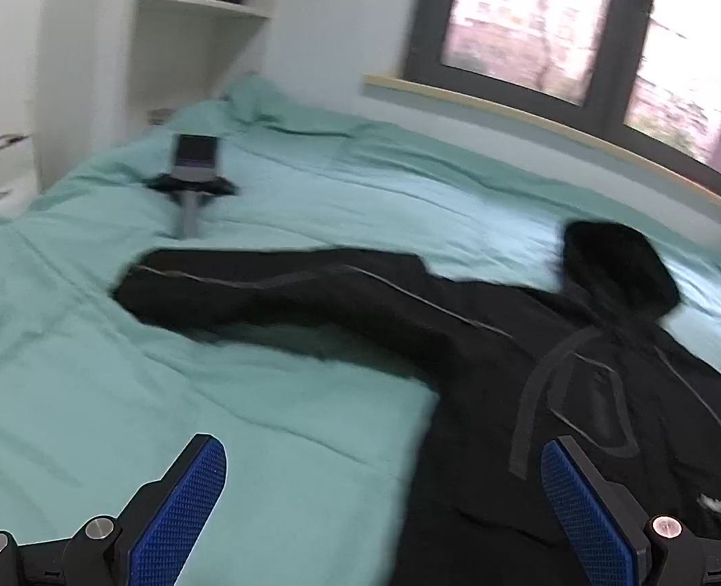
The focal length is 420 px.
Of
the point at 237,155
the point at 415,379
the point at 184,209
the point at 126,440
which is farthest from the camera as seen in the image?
the point at 237,155

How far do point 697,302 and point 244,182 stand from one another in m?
0.92

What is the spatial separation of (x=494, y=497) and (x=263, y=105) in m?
1.04

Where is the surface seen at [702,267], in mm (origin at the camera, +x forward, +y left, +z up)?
(799, -856, 82)

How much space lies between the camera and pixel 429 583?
215mm

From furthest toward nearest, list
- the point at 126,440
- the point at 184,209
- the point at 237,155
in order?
the point at 237,155 > the point at 184,209 > the point at 126,440

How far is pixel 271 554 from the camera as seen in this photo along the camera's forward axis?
230mm

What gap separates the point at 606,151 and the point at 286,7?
93.2cm

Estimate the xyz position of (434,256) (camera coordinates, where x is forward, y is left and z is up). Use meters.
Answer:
(0.641, -0.113, 0.057)

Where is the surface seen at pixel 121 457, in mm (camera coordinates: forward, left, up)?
(265, 184, -121)

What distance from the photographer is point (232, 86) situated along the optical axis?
102.1 centimetres

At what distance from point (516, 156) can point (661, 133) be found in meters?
0.49

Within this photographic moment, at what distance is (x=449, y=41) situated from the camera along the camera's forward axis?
99.6cm

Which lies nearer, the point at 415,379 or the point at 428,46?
the point at 415,379

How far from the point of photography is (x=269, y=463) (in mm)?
295

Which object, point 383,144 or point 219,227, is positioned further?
point 383,144

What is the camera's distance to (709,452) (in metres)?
0.31

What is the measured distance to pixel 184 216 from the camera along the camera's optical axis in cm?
59.4

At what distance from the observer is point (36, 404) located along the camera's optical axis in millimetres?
275

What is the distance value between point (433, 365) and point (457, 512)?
169 millimetres

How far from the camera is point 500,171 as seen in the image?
98.4cm

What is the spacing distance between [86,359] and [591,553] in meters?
0.41

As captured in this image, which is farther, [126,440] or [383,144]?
[383,144]
